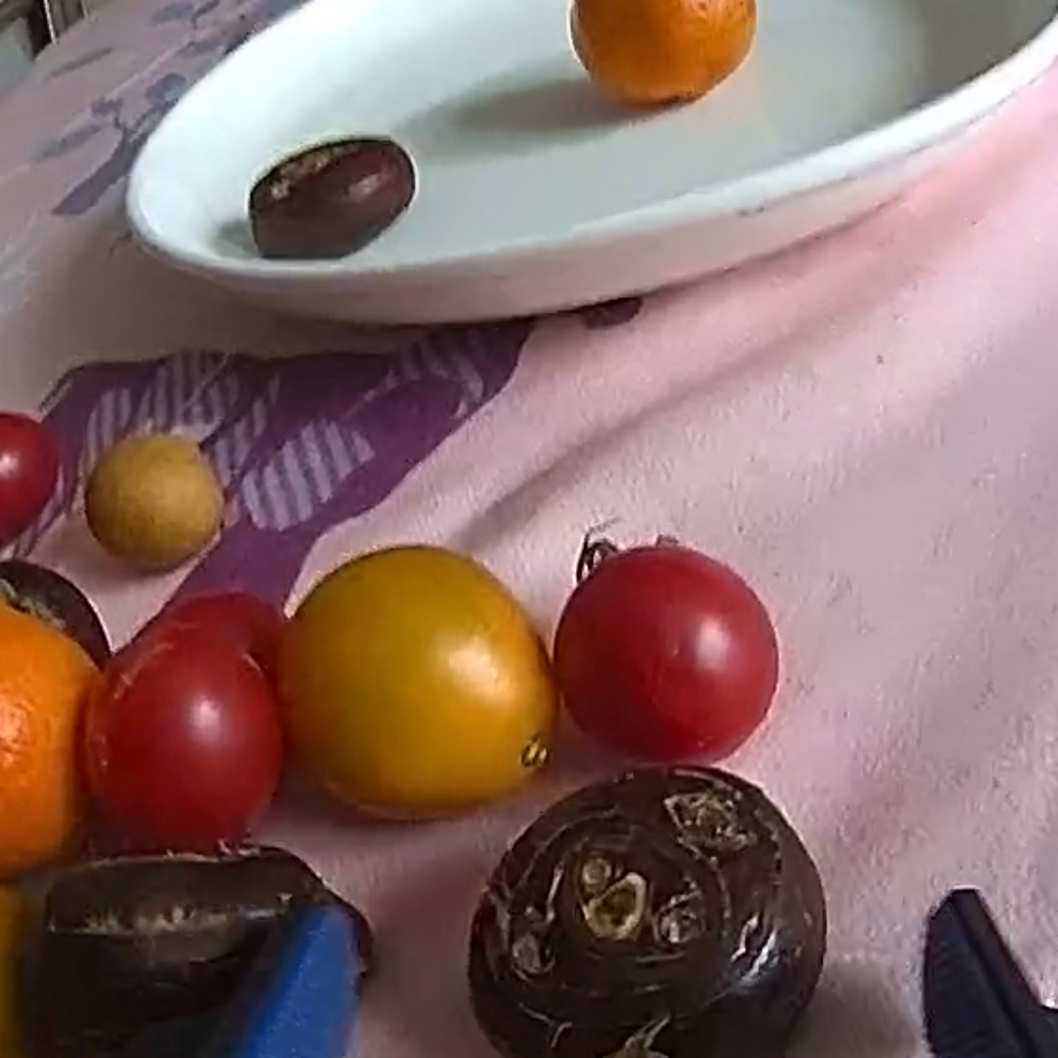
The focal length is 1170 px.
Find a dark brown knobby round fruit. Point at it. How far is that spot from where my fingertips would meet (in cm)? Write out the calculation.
Where the fingertips would meet: pixel (651, 942), depth ≈ 12.9 cm
Dark brown knobby round fruit: pixel (647, 941), depth ≈ 11.9 cm
Ahead = object depth − fingertip depth = 11.9 − 12.9 = -1.0 cm
Right of the fingertips ≈ 0.0 cm
Down from the fingertips ≈ -0.3 cm
Total distance = √(ahead² + right² + down²) = √((-1.0)² + 0.0² + (-0.3)²) = 1.0 cm
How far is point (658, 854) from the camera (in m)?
0.126
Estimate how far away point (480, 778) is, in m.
0.147
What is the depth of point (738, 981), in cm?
11.7
